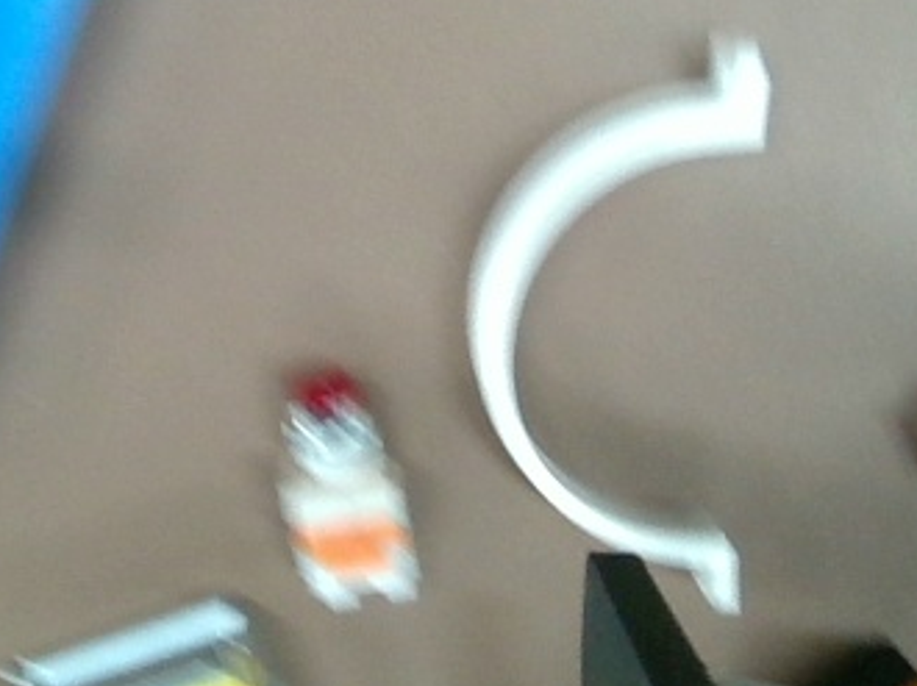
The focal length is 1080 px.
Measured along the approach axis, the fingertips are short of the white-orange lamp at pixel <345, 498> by 20.6 centimetres.
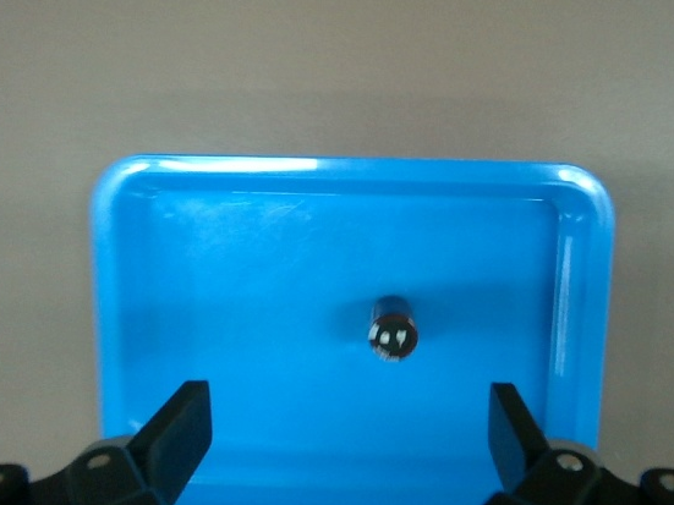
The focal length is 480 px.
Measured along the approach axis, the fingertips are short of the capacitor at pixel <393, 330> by 12.5 centimetres.
